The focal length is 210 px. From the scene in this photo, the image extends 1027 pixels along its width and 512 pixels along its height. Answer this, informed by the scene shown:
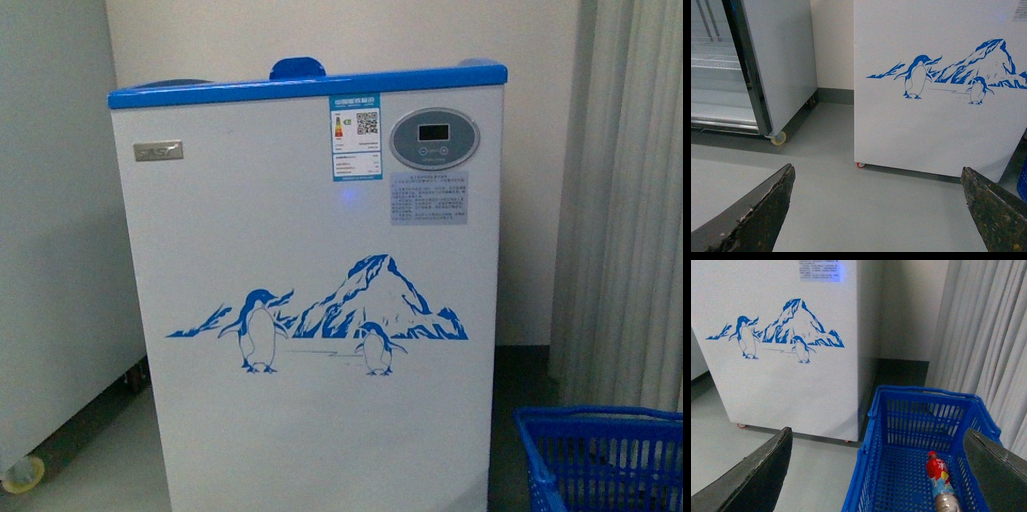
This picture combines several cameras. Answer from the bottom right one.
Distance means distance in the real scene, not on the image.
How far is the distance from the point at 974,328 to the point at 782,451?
0.67m

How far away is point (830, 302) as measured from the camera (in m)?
0.51

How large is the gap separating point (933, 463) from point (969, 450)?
23.59 inches

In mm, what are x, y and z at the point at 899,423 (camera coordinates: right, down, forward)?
(132, 116, 693)

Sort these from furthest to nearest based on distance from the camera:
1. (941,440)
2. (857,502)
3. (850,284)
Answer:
(941,440)
(850,284)
(857,502)

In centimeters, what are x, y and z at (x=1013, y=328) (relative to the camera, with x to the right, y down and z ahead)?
(33.6, -13.2, 45.1)

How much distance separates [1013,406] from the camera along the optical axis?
48.8cm

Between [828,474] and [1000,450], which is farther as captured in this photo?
[828,474]

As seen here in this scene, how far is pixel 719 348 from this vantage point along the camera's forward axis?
2.020 feet

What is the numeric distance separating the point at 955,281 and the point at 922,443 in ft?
2.02

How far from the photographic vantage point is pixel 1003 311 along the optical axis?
18.68 inches

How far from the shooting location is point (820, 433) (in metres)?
0.74

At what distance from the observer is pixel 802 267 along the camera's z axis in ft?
1.56

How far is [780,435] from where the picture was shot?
90 millimetres

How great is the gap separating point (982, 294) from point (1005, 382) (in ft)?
0.80

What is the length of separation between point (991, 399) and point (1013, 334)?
0.602 feet

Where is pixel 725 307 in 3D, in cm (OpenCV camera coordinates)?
(-35.4, -21.5, 55.0)

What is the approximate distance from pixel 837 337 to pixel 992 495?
51.3 centimetres

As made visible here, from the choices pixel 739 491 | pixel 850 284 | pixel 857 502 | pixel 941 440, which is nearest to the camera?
pixel 739 491

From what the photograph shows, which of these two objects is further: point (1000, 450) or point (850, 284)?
point (850, 284)

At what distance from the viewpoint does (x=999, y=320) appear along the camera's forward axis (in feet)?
1.60

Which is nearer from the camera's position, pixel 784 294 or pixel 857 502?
pixel 857 502

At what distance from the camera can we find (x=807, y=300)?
0.51 meters
